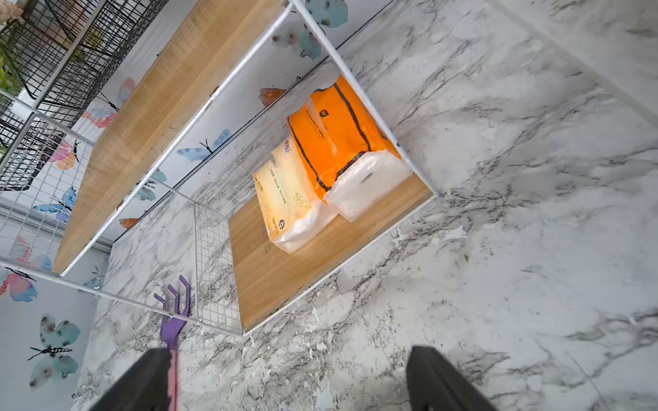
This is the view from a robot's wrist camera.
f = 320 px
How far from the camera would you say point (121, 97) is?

About 0.579 meters

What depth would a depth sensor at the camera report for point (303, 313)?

About 0.398 meters

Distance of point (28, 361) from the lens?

About 0.634 meters

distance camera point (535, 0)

About 0.376 meters

